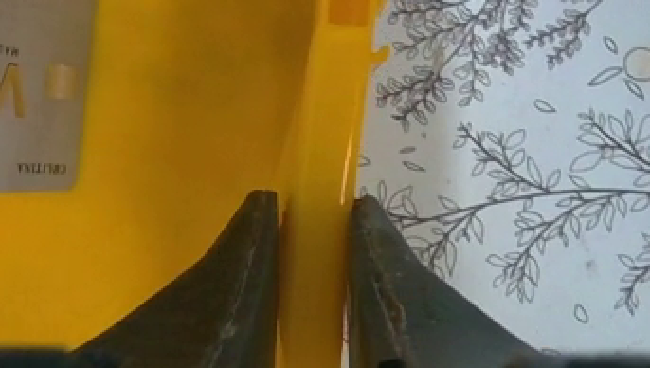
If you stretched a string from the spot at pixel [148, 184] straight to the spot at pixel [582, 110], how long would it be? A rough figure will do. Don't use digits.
eleven centimetres

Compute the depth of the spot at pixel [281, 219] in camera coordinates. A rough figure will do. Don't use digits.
fourteen centimetres

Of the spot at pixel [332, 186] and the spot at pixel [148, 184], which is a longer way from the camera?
the spot at pixel [148, 184]

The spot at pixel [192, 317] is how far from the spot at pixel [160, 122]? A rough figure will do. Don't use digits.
thirteen centimetres

